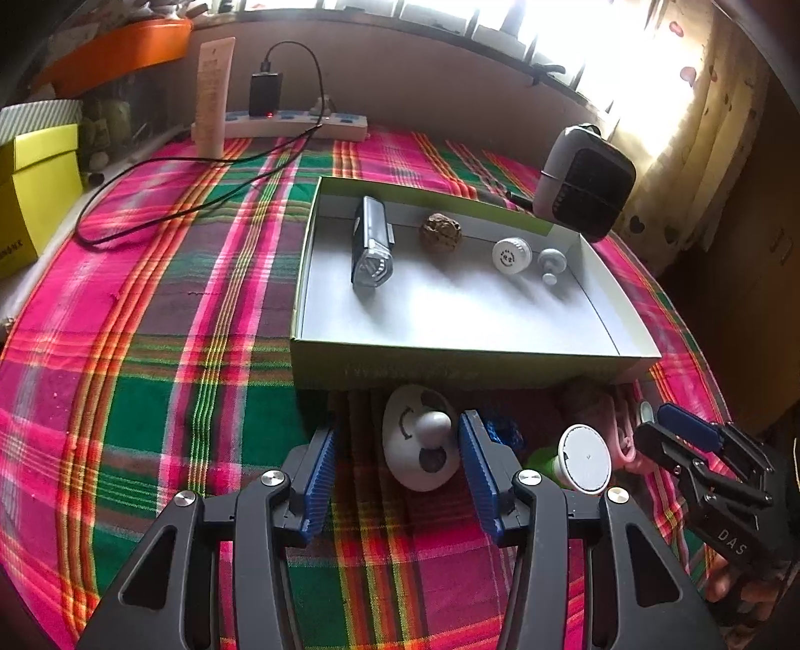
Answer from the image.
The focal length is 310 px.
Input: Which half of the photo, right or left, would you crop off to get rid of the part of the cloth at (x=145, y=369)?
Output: Left
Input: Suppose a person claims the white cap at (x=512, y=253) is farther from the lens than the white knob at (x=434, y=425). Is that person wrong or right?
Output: Right
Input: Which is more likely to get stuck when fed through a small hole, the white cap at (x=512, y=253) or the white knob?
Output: The white cap
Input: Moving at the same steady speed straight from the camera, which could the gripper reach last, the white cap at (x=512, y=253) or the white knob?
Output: The white cap
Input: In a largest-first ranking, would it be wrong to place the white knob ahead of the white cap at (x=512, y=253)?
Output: Yes
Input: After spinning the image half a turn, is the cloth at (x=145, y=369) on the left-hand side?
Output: No
